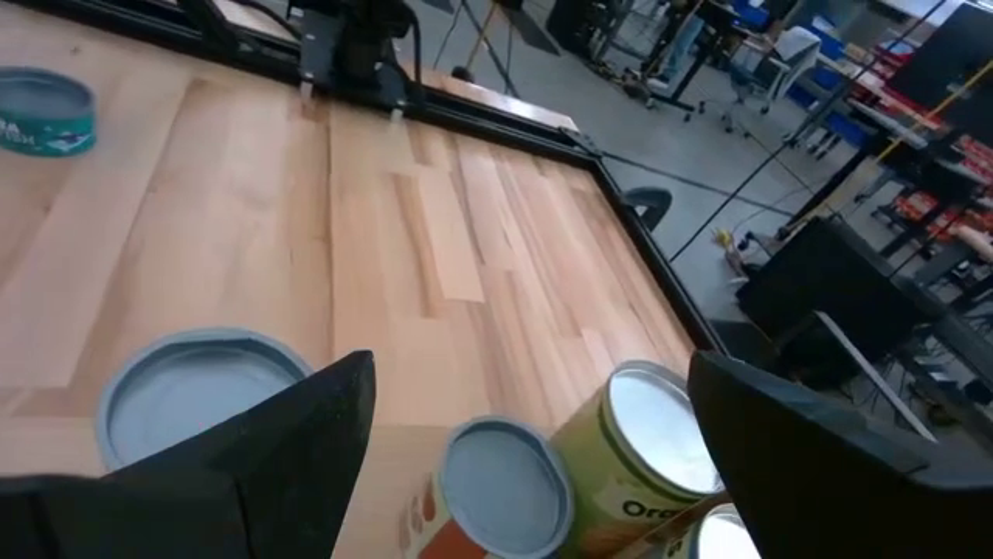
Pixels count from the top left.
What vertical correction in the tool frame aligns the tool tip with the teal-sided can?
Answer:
Just 0.052 meters up.
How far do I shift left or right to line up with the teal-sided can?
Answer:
About 0.331 meters to the left.
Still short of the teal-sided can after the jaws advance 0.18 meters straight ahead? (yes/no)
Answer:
Yes.
